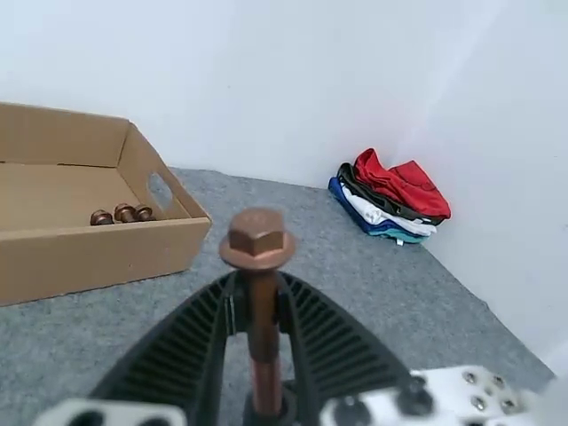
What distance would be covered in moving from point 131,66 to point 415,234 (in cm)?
53.0

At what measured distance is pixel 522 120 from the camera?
0.635 metres

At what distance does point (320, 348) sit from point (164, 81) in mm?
464

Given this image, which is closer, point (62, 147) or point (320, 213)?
point (62, 147)

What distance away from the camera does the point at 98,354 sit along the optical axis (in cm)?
29.0

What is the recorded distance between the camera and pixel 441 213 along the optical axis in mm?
719

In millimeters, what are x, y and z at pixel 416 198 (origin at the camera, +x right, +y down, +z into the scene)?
(241, -27, 725)

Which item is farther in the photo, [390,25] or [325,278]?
[390,25]

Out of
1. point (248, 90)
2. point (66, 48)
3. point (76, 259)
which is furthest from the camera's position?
point (248, 90)

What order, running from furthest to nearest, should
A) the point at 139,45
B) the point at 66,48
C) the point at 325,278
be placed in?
the point at 325,278, the point at 139,45, the point at 66,48

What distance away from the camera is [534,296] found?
613 millimetres

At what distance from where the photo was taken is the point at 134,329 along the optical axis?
1.051ft

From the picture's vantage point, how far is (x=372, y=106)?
0.690 metres

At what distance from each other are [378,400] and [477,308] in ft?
2.129

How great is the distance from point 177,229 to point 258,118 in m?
0.289

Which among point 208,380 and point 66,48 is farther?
point 66,48

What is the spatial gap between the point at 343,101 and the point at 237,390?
48.2 centimetres

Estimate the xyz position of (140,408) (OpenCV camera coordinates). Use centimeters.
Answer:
(-2.6, 3.5, 7.3)

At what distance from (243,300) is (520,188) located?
0.645m

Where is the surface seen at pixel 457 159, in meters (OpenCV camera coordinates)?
(0.312, -0.097, 0.718)

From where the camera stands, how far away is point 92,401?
0.248ft

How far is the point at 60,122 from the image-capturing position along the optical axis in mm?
418

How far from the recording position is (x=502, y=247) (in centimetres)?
65.2
